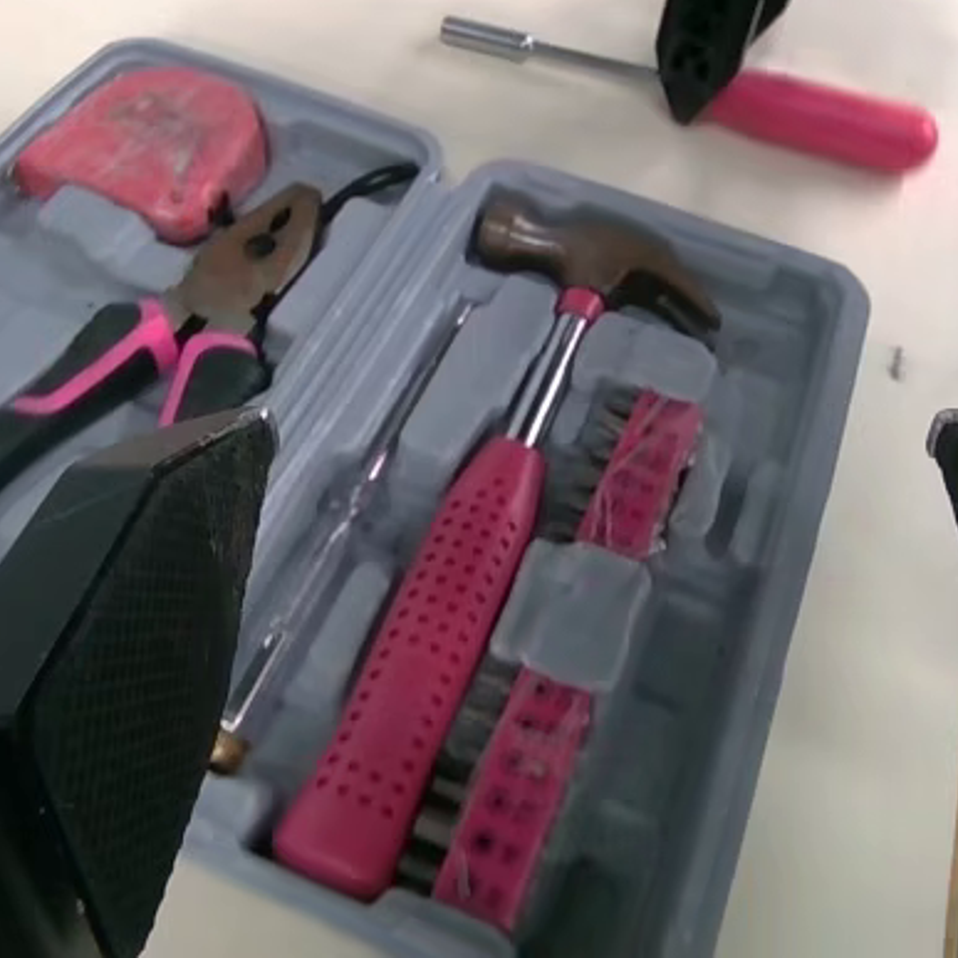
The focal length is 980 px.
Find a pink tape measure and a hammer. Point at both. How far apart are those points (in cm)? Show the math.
Pink tape measure: at (144, 137), depth ≈ 28.1 cm
Hammer: at (511, 488), depth ≈ 22.5 cm
Gap across the image ≈ 14.2 cm
Depth gap = 28.1 - 22.5 = 5.6 cm
Distance = √(gap across the image² + depth gap²) = √(14.2² + 5.6²) = 15.3 cm
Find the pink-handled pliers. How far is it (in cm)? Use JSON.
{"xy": [115, 377], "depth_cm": 23.6}
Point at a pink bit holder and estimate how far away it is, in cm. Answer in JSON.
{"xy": [526, 768], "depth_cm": 18.8}
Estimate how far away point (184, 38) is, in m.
0.34
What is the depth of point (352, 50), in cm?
34.5
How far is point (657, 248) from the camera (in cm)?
27.3
